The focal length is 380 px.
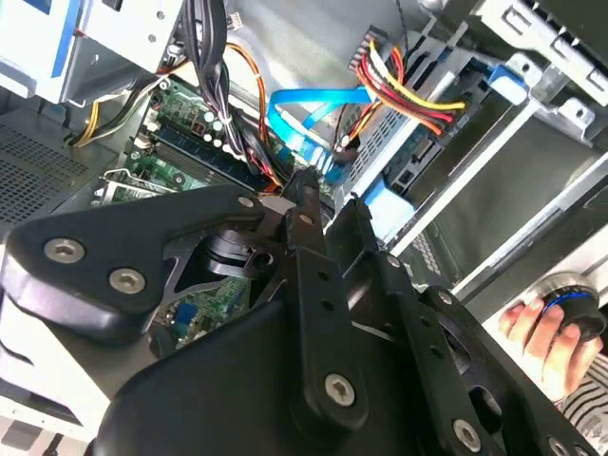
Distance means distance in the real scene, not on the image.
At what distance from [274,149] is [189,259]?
198mm

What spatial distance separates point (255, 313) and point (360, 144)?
0.191 m

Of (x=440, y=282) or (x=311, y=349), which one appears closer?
(x=311, y=349)

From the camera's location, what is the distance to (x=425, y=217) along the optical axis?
207 millimetres

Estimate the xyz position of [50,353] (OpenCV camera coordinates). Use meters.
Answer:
(-0.043, 0.022, 0.064)

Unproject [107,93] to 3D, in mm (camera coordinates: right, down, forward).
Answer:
(-107, -73, 206)

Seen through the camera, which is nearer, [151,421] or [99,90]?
[151,421]

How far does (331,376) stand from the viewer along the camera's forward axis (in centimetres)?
6.4

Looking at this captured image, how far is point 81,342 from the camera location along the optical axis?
2.51 inches

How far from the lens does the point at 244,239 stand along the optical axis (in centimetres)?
10.9

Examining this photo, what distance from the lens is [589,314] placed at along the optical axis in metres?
0.387

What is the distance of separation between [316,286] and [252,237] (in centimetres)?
3.2

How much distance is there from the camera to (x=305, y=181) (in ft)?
0.479

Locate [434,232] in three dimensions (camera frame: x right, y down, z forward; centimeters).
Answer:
(10.6, 0.5, 30.2)

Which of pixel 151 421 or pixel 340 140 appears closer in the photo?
pixel 151 421

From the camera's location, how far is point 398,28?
0.294 meters

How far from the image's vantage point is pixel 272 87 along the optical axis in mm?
322

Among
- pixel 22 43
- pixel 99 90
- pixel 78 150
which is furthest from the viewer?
pixel 78 150

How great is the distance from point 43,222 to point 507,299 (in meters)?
0.220

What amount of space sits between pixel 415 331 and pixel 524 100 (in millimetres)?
143

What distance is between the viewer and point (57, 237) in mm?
70

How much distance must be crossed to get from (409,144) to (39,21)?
0.567 feet

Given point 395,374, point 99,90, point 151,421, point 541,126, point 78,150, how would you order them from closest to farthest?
point 151,421 < point 395,374 < point 99,90 < point 541,126 < point 78,150
